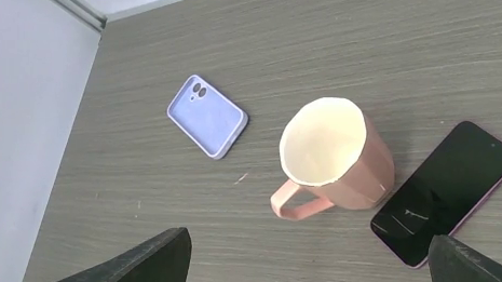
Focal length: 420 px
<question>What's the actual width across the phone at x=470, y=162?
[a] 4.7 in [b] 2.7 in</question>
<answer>b</answer>
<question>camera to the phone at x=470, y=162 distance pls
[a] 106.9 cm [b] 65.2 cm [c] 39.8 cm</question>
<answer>c</answer>
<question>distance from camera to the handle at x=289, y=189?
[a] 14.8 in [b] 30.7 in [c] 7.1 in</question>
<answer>a</answer>
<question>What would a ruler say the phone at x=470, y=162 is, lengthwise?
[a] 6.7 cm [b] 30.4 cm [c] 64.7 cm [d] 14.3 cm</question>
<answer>d</answer>
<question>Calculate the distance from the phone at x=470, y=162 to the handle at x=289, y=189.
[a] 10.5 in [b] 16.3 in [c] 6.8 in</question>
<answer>c</answer>
